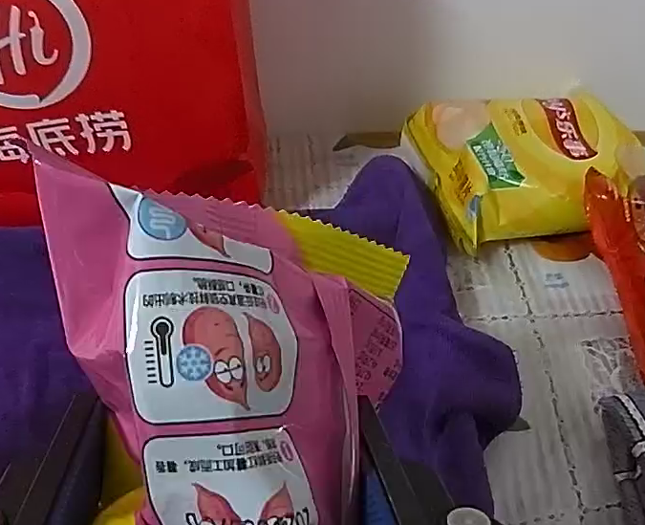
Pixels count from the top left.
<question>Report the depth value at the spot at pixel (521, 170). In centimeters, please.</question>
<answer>34.0 centimeters</answer>
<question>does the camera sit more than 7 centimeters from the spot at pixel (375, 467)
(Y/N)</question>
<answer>Y</answer>
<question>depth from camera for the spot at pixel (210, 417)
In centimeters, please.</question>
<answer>8.3 centimeters</answer>
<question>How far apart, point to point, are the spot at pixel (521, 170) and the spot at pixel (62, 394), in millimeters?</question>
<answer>292 millimeters</answer>
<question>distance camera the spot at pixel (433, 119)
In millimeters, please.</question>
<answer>373 millimeters</answer>
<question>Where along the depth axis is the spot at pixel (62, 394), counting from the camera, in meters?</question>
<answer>0.287 meters</answer>
